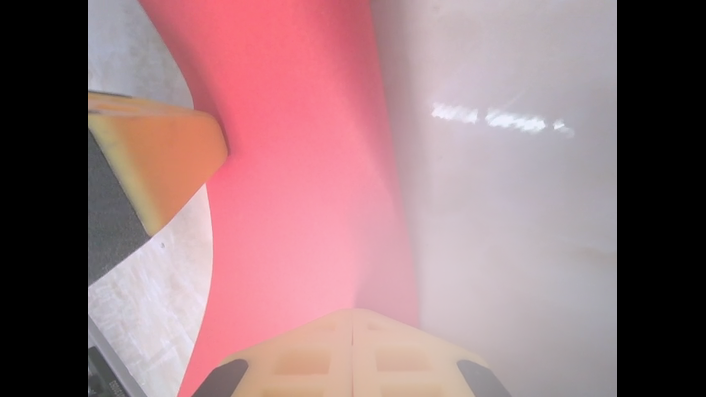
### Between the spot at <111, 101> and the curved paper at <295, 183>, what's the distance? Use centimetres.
Estimated: 6.0 cm.

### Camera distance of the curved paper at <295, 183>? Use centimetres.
That's 9.1 cm.

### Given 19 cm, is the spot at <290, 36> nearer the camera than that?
yes

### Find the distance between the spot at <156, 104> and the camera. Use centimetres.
Looks like 10.3 cm.

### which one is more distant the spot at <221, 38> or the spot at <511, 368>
The spot at <221, 38>, it's more distant.

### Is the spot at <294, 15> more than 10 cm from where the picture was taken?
no

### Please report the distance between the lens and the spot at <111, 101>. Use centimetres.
It's about 9.4 cm away.

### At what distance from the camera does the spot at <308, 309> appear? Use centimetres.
Close to 10.2 cm.

